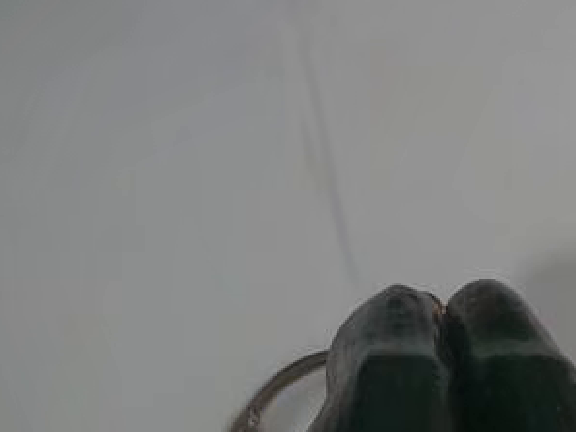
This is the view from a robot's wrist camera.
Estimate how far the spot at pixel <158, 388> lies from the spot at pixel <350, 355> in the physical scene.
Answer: 6.4 cm
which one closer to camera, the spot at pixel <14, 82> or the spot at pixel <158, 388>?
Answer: The spot at pixel <158, 388>
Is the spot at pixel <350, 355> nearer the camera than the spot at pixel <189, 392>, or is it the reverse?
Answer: The spot at pixel <350, 355>
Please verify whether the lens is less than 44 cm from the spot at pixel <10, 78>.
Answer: Yes
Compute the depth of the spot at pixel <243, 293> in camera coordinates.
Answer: 15.1 cm
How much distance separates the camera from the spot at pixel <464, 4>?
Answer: 21.7 cm
